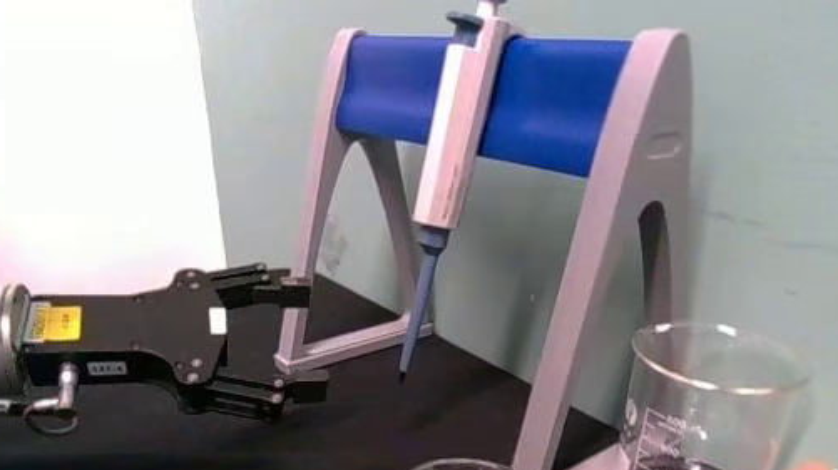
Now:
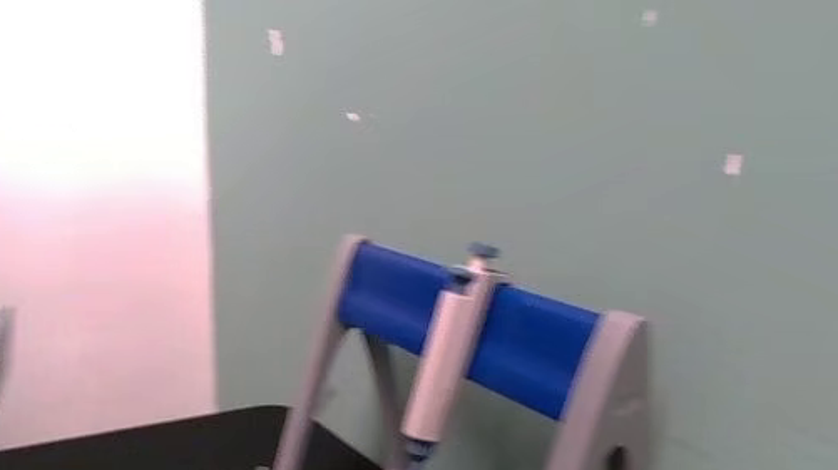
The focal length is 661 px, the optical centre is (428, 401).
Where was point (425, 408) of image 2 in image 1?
[436, 188]
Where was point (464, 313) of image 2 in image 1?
[474, 68]
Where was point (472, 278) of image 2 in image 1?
[482, 24]
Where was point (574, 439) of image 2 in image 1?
[605, 193]
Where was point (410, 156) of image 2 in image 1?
out of view
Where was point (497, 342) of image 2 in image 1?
[512, 102]
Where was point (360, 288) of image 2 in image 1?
[358, 88]
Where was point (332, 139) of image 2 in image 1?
out of view
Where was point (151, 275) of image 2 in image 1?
[144, 144]
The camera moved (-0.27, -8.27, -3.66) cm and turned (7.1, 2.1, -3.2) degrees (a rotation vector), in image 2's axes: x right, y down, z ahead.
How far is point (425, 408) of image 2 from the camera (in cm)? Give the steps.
In image 1: (436, 188)
Lens distortion: small
With the camera's turn undone = (436, 188) rotated by (-7.1, -2.1, 3.2) degrees = (421, 275)
Disparity in y = 275 - 408 = -133 px
Pixels from centre = 275 - 401 = -126 px
Depth = (focal length * move down - pixels from centre * move ahead) / disparity = (661 * (-8.27) - (-126) * (-3.66)) / (-133) = (-5466.47 - 461.16) / (-133) = -5927.63 / (-133) = 44.6 cm
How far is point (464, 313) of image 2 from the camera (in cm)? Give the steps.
In image 1: (474, 68)
Lens distortion: small
With the camera's turn undone = (474, 68) rotated by (-7.1, -2.1, 3.2) degrees = (463, 168)
Disparity in y = 168 - 313 = -145 px
Pixels from centre = 168 - 401 = -233 px
Depth = (focal length * move down - pixels from centre * move ahead) / disparity = (661 * (-8.27) - (-233) * (-3.66)) / (-145) = (-5466.47 - 852.78) / (-145) = -6319.25 / (-145) = 43.6 cm
